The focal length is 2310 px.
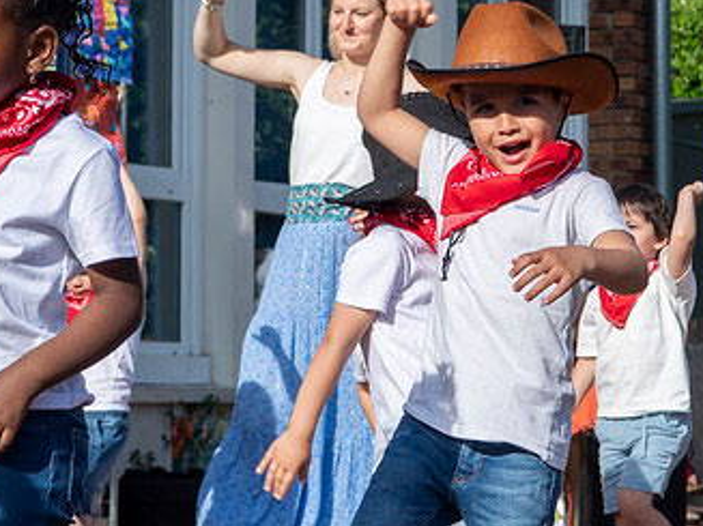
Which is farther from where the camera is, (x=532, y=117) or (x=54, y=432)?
(x=532, y=117)

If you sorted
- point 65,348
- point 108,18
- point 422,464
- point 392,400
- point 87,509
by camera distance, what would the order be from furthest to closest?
point 108,18, point 87,509, point 392,400, point 422,464, point 65,348

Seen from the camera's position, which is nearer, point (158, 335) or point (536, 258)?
point (536, 258)

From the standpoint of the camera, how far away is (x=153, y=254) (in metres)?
12.0

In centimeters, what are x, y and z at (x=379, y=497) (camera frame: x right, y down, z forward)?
(6, 54, 531)

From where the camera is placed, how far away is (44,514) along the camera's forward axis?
404 centimetres

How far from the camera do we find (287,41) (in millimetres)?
13038

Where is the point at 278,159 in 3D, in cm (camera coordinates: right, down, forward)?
(-41, -58, 1286)

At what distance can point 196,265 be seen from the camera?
12204 millimetres

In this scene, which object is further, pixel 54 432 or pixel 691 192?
pixel 691 192

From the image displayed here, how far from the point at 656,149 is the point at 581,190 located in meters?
10.7

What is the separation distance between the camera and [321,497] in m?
8.52

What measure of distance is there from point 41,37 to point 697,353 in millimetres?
9665

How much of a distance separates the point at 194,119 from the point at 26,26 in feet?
26.3

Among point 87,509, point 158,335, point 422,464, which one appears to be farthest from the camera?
point 158,335

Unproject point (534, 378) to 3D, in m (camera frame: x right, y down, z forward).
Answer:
(0.41, 0.26, 5.16)

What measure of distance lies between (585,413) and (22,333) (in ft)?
20.7

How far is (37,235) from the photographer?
13.4 ft

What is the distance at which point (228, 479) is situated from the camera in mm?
8719

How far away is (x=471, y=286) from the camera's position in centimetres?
524

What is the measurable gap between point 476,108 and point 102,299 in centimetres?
157

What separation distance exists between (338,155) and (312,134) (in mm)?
120

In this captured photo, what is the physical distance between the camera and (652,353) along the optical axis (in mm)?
9486
